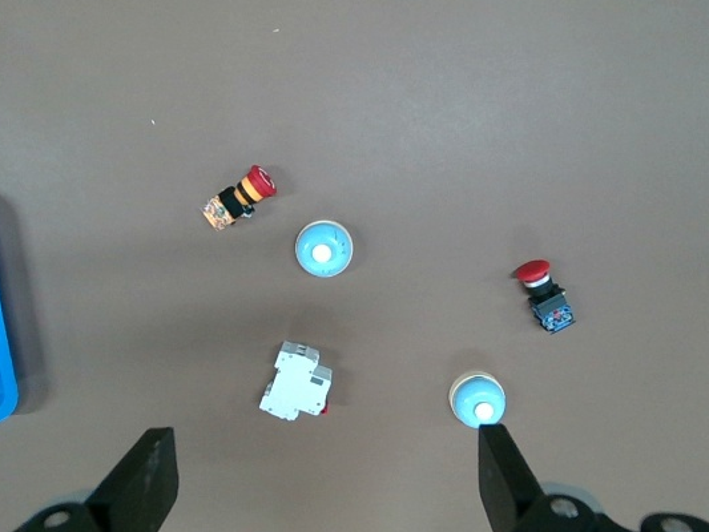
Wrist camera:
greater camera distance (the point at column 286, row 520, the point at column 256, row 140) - the point at column 286, row 520
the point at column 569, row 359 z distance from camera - 61 centimetres
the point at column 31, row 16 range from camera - 54 centimetres
